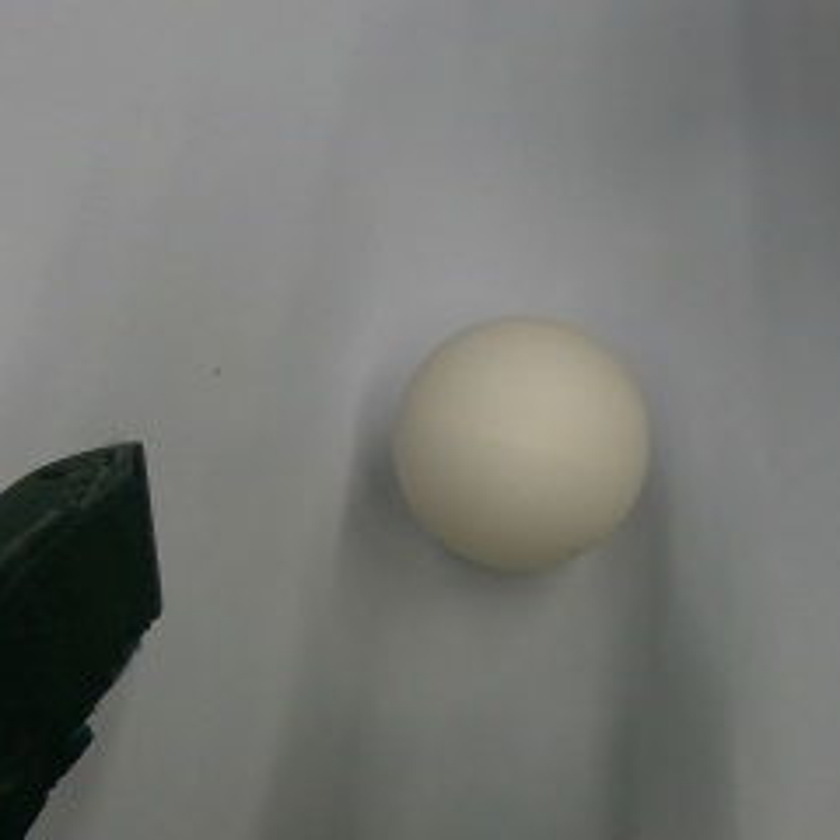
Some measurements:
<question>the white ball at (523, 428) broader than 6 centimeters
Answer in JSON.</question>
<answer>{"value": false}</answer>
